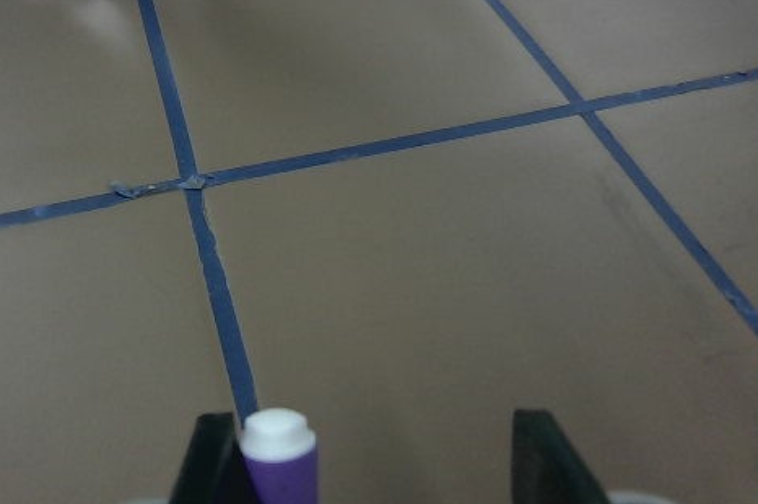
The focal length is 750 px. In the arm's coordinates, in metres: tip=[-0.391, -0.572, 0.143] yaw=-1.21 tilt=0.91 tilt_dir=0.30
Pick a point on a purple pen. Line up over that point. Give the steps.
Purple pen: at (278, 486)
Going straight down, the gripper lands: below the picture
Error right in the picture ≈ -0.020 m
Error up in the picture ≈ -0.011 m, ignoring height (the point only appears above the landing spot because of the viewpoint)
Picture right, in the arm's axes = (cos(yaw), sin(yaw)) = (cos(-1.21), sin(-1.21)) = (0.353, -0.936)
Picture up, in the arm's axes = (-sin(yaw), cos(yaw)) = (0.936, 0.353)
Move = error right × picture right + error up × picture up = -0.020 × (0.353, -0.936) + (-0.011) × (0.936, 0.353) = (-0.017, 0.015) m
Goal = tip + move = (-0.391, -0.572) + (-0.017, 0.015) = (-0.408, -0.557) m
Length of the move = √((-0.017)² + 0.015²) = 0.023 m
Already lined up (within 0.02 m)? 0.023 ≥ 0.02, so no
